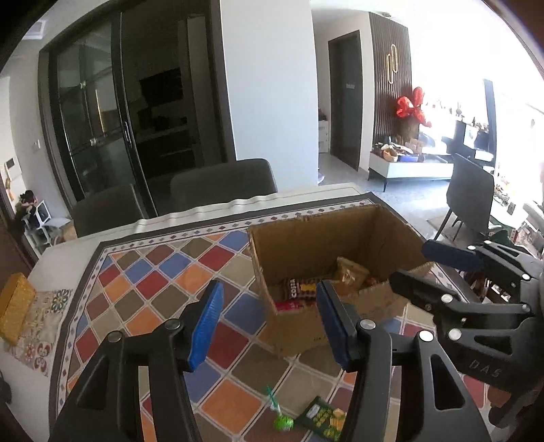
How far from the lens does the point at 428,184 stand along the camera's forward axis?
2335mm

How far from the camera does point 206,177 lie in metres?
0.675

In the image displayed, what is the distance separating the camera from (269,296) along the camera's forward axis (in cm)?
19.8

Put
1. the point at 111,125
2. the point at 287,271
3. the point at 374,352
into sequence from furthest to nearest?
the point at 111,125 > the point at 287,271 > the point at 374,352

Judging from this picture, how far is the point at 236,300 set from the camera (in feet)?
1.214

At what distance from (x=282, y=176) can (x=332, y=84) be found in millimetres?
2492

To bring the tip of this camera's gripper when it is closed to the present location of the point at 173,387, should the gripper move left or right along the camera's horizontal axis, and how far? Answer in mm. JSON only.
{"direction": "left", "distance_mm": 29}

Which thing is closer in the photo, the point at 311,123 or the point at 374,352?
the point at 374,352

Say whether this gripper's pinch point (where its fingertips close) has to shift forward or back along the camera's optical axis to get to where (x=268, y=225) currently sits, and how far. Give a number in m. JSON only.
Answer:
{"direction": "forward", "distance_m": 0.165}

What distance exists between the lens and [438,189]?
2203 millimetres

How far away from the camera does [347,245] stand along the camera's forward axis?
0.358 m

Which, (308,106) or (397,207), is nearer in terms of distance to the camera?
(308,106)

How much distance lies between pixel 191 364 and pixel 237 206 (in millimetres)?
610

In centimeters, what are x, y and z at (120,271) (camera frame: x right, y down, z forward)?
(-39.1, 10.5, 44.2)

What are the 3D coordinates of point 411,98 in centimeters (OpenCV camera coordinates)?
(184.0, -171.5, 181.6)

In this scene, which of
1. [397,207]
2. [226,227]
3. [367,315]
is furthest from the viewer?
[397,207]

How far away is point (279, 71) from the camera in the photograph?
40.83 inches

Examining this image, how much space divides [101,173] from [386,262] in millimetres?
1863

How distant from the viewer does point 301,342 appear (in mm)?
242

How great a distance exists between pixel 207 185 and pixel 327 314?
26.03 inches

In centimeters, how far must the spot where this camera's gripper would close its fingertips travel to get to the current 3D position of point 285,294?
23.5

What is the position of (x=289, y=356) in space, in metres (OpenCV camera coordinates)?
(0.030, 0.191, 0.276)

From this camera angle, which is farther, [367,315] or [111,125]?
[111,125]

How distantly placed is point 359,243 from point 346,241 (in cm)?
3.4

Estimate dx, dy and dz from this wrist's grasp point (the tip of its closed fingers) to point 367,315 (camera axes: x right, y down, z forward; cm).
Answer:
(13.0, 7.6, 10.8)

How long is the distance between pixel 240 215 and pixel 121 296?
1.302 ft

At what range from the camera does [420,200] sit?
1992mm
